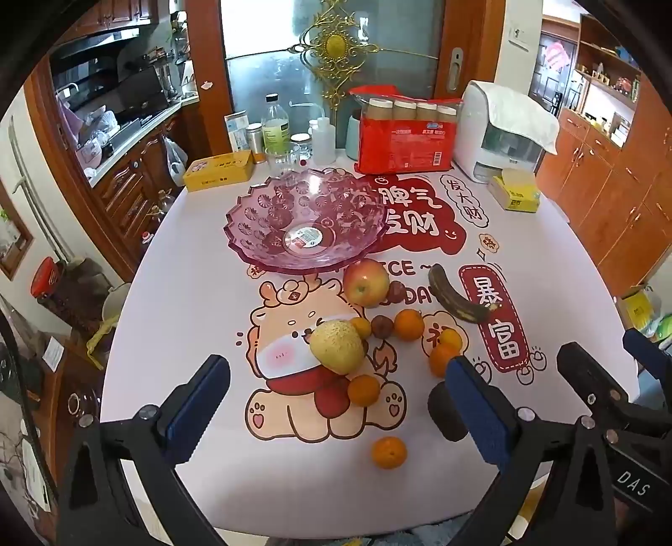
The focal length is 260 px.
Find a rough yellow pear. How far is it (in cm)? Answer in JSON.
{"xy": [337, 345], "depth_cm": 28.0}
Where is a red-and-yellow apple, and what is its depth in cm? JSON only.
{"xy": [365, 277], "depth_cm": 35.3}
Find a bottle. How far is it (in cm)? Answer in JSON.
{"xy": [276, 120], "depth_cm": 56.0}
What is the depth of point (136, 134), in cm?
105.7
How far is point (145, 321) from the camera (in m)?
0.366
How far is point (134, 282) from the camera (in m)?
0.416
